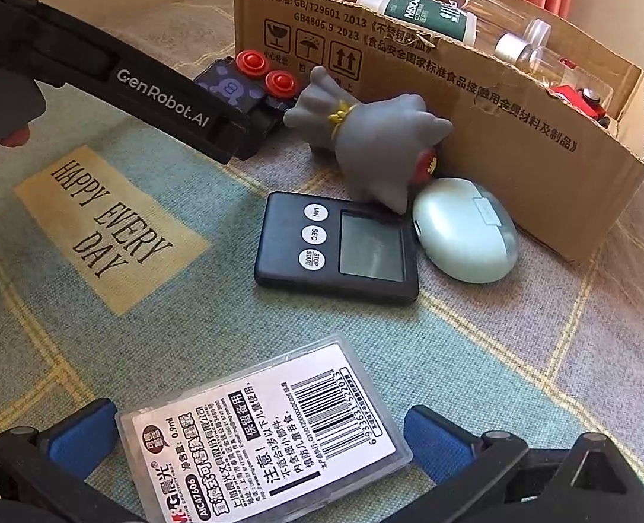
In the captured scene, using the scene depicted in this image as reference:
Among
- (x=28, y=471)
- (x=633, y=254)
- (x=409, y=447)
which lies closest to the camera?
(x=28, y=471)

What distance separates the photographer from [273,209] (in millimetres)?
196

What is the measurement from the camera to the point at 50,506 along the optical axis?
5.4 centimetres

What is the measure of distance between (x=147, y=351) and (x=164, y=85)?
9.7cm

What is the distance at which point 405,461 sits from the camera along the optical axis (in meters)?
0.133

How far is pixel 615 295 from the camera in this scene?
20.8 cm

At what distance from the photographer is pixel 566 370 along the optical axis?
17.6 centimetres

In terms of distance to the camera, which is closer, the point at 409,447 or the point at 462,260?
the point at 409,447

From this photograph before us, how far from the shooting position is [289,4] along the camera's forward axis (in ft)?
0.719

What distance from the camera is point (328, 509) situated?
128 millimetres

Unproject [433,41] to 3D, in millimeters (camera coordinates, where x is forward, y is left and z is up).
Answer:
(187, -55, 105)

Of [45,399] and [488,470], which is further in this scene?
[45,399]

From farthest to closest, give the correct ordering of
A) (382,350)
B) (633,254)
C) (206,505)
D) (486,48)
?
(486,48), (633,254), (382,350), (206,505)

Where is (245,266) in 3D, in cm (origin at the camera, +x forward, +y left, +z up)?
(18.6, 3.2, -0.2)

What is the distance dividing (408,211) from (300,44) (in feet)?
0.384

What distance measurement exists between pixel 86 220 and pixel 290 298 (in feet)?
0.353

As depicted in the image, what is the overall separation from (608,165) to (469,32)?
14.4cm

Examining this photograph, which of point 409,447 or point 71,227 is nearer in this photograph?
point 409,447

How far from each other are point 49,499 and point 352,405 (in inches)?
4.11

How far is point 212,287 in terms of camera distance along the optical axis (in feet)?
0.583

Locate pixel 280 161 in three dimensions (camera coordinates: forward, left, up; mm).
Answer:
(234, 21, 54)

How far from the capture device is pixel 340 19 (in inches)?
8.20

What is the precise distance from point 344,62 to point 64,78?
156 mm
